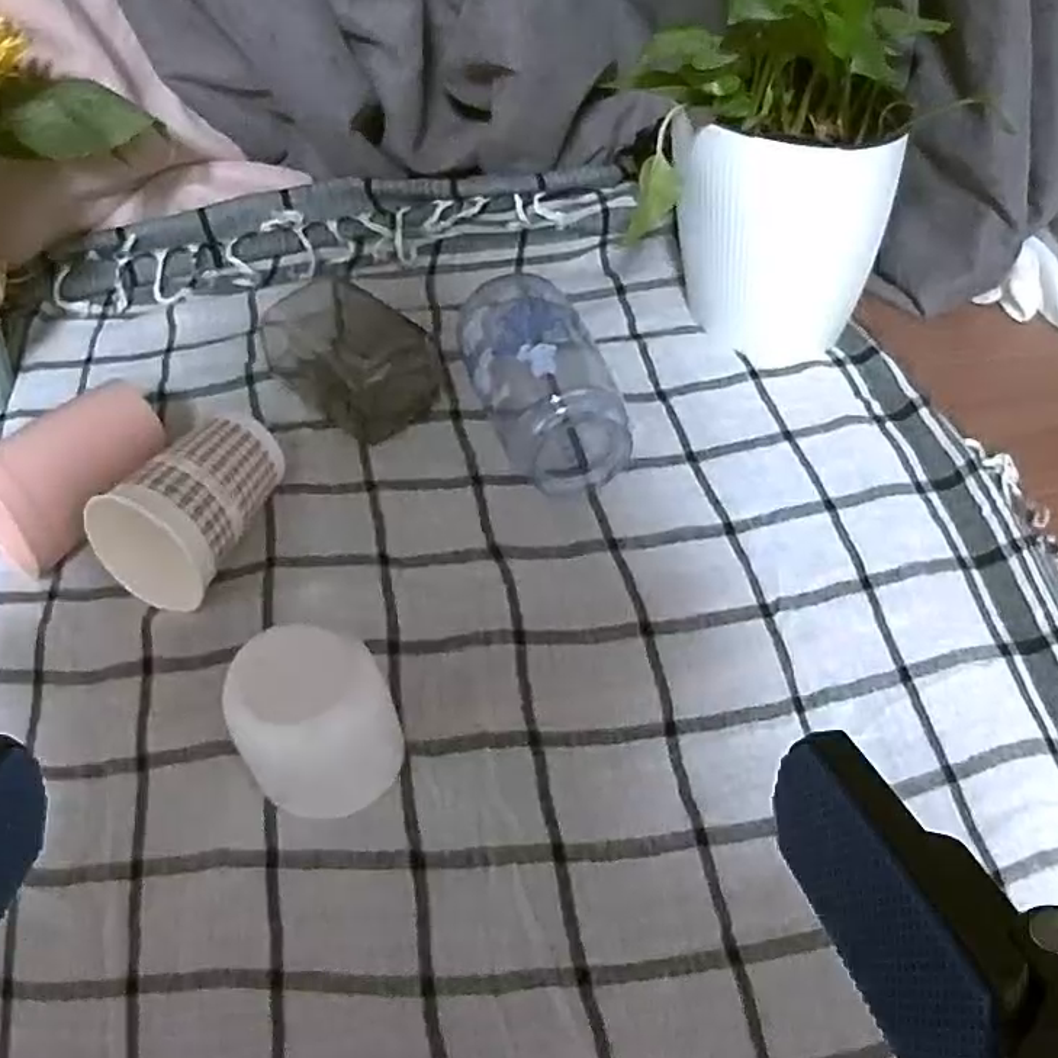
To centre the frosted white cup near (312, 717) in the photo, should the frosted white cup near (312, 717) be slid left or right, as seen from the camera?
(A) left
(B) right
(B)
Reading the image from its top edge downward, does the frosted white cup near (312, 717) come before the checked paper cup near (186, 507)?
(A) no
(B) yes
(A)
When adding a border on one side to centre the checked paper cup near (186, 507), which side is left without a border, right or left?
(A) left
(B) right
(B)
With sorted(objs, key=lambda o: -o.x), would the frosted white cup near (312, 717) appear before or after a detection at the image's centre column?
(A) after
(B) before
(A)
